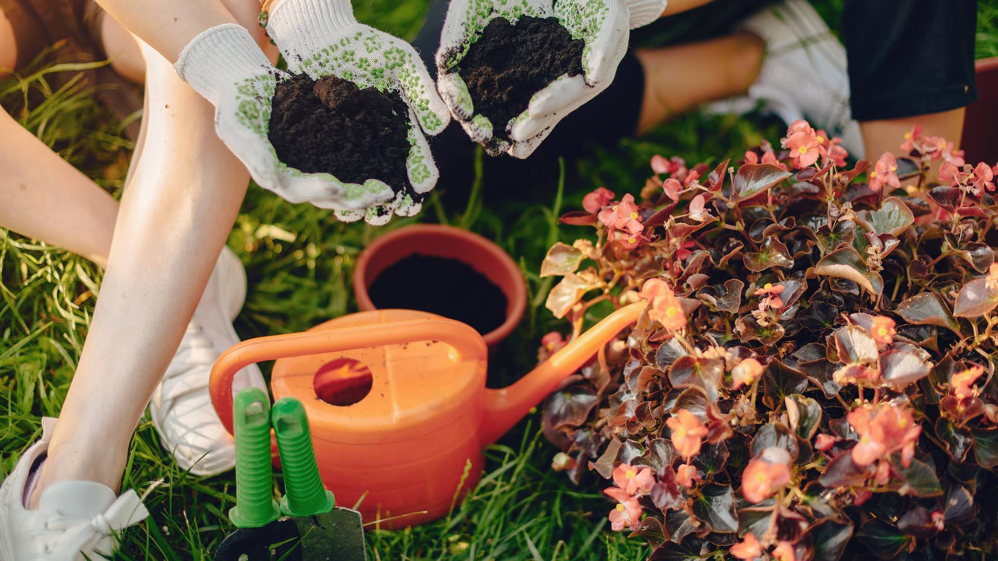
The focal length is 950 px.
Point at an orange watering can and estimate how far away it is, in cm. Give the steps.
Location: (402, 401)
Endpoints: (217, 410), (639, 315)
Size in pixels = sqrt((639 - 217)^2 + (410 - 315)^2) = 433 px
Actual size: about 34.8 cm
Depth = focal length * actual size / size in pixels = 950 * 34.8 / 433 = 76.4 cm
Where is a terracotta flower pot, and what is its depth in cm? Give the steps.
Location: (445, 249)
Endpoints: (365, 249), (525, 284)
Size in pixels = sqrt((525 - 365)^2 + (284 - 249)^2) = 164 px
Actual size: about 16.8 cm
Depth = focal length * actual size / size in pixels = 950 * 16.8 / 164 = 97.3 cm
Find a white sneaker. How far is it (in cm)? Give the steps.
Location: (195, 370)
Endpoints: (187, 468), (226, 246)
Size in pixels = sqrt((226 - 187)^2 + (468 - 246)^2) = 225 px
Actual size: about 19.7 cm
Depth = focal length * actual size / size in pixels = 950 * 19.7 / 225 = 83.2 cm
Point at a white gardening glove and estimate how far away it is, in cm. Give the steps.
Location: (249, 117)
Endpoints: (194, 39), (337, 209)
Size in pixels = sqrt((337 - 194)^2 + (209 - 39)^2) = 222 px
Actual size: about 16.1 cm
Depth = focal length * actual size / size in pixels = 950 * 16.1 / 222 = 68.9 cm
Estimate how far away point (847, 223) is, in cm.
70.2
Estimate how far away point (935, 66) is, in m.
0.906
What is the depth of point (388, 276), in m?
0.984
